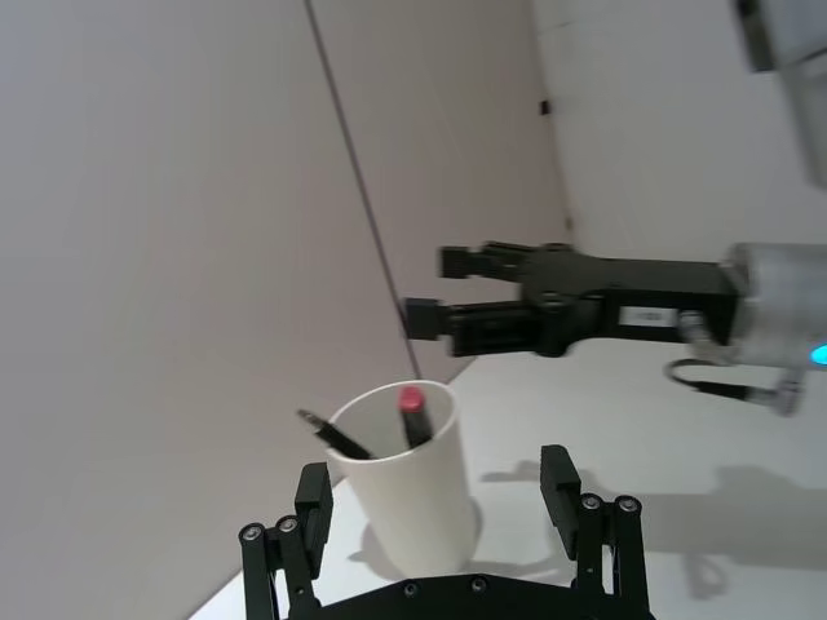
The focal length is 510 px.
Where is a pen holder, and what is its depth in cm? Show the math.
Pixel: (411, 491)
Endpoints: (354, 489), (463, 471)
Span in the image = sqrt((463 - 354)^2 + (489 - 471)^2) = 110 px
Real span ≈ 6.9 cm
Depth = focal length * real span / span in the image = 510 * 6.9 / 110 = 32.0 cm
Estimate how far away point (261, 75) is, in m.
0.400
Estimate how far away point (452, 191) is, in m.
0.582
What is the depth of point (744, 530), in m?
0.321
